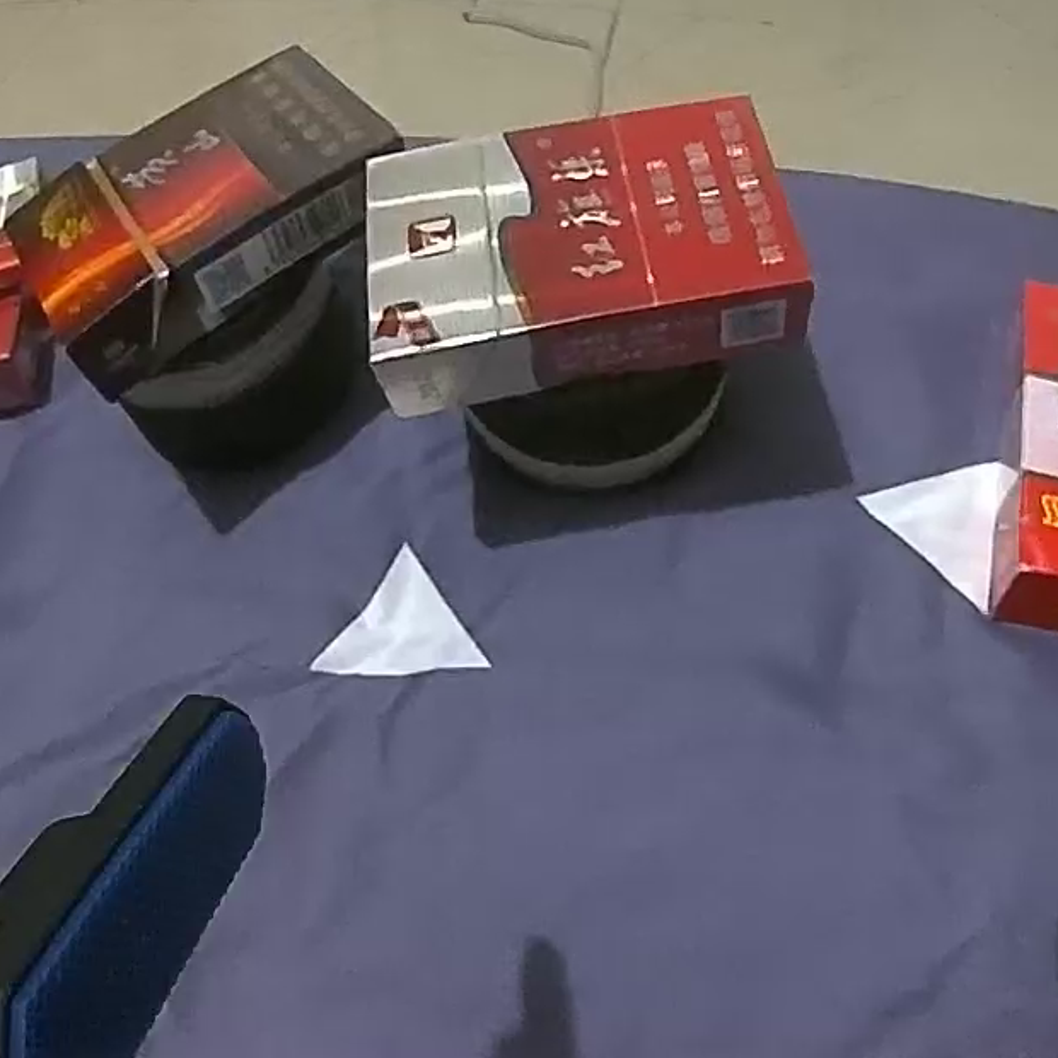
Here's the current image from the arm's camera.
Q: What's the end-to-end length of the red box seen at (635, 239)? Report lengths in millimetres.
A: around 87 mm
